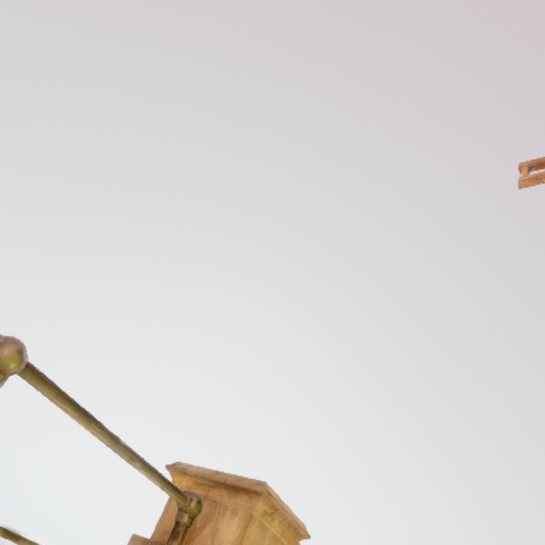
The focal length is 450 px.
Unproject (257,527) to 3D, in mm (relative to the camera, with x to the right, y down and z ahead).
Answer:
(-65, 1127, 1911)

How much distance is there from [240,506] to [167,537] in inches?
14.3

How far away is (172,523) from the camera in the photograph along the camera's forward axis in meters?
1.98

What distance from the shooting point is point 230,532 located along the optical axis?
6.08ft

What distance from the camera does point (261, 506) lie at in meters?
1.92

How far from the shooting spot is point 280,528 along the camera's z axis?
2.08 m

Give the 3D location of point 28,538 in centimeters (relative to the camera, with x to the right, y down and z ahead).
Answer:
(-67, 73, 120)

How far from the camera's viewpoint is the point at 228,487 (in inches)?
77.6

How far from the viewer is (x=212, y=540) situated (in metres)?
1.86

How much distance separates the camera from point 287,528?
6.95ft

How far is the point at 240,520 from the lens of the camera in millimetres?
1878

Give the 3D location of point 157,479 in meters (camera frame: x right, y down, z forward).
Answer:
(-0.43, 0.78, 1.65)

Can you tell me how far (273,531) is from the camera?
2.03m
